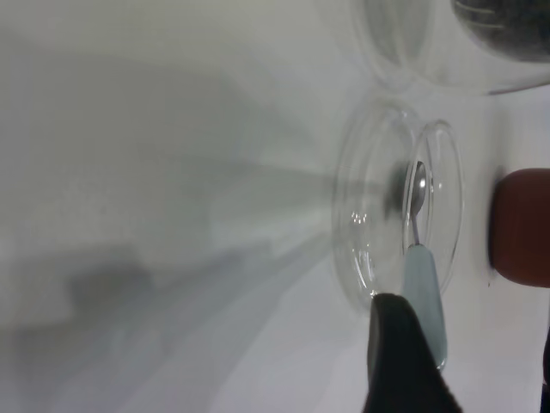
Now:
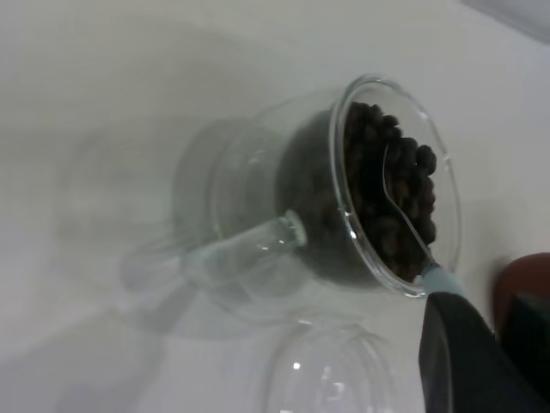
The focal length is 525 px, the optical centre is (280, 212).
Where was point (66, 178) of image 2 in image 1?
out of view
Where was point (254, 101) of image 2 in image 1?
out of view
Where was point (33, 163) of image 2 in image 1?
out of view
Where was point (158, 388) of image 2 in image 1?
[296, 64]
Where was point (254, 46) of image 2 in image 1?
out of view
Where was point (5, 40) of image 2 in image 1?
out of view
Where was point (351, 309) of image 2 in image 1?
[425, 122]
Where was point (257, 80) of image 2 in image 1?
out of view
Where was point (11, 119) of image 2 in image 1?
out of view
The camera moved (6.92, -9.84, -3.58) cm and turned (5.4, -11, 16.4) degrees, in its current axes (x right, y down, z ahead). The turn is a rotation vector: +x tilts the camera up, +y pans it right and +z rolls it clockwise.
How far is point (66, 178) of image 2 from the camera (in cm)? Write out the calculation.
In image 1: out of view, so can't triangulate
Depth ~ 18.8 cm
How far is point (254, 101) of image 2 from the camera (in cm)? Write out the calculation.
In image 1: out of view, so can't triangulate
Depth ~ 26.7 cm
